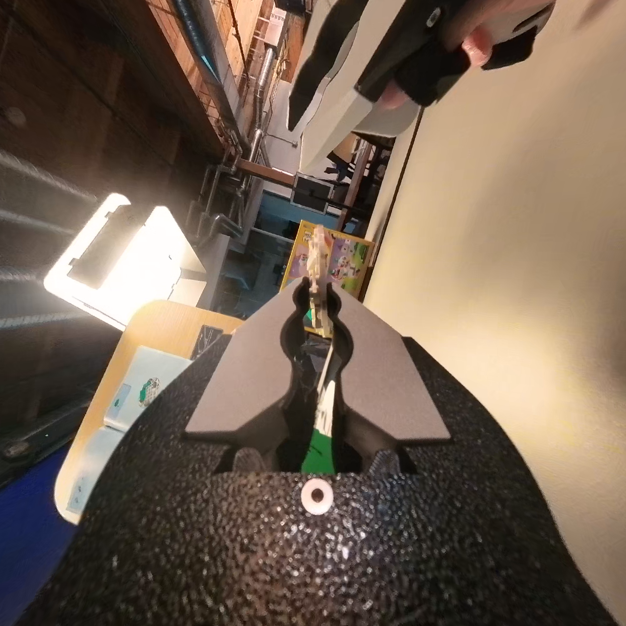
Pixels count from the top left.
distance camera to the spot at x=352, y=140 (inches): 98.0
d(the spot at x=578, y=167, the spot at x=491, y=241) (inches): 2.0
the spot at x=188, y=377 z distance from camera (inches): 3.1
